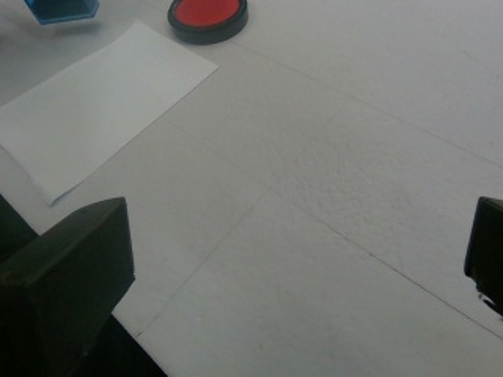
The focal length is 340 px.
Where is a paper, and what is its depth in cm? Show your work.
Location: (65, 126)
Endpoints: (19, 162), (168, 39)
Size in the image = √((168 − 19)² + (162 − 39)²) = 193 px
Real size ≈ 15.0 cm
Distance = focal length × real size / size in the image = 340 × 15.0 / 193 = 26.4 cm
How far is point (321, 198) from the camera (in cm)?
20.0
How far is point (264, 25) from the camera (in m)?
0.289
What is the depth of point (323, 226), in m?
0.191
